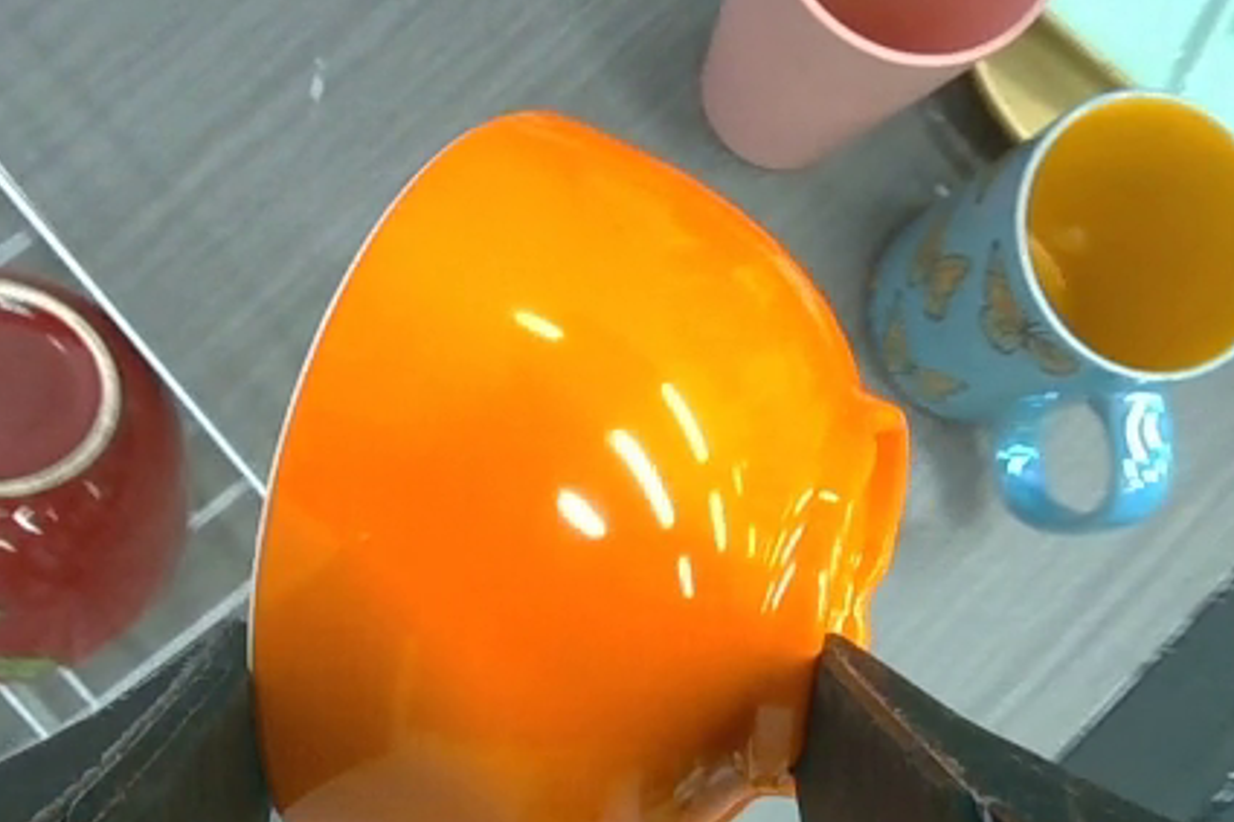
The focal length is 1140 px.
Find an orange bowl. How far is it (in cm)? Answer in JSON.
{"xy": [587, 498], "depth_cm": 12.3}
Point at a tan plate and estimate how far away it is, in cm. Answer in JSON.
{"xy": [1043, 76], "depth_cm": 42.8}
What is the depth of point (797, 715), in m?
0.138
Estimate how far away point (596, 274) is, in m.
0.131
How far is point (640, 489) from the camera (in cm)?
12.5
